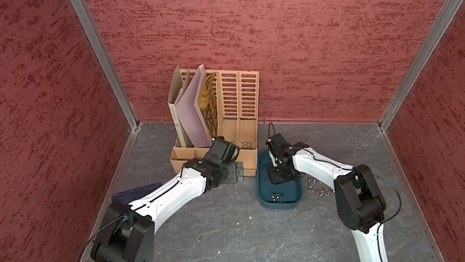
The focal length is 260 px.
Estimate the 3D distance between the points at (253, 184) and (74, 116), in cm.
65.5
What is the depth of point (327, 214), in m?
0.948
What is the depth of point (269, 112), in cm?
123.6
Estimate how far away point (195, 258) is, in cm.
84.7
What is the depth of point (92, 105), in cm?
94.1
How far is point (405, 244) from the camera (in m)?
0.886
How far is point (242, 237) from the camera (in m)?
0.892
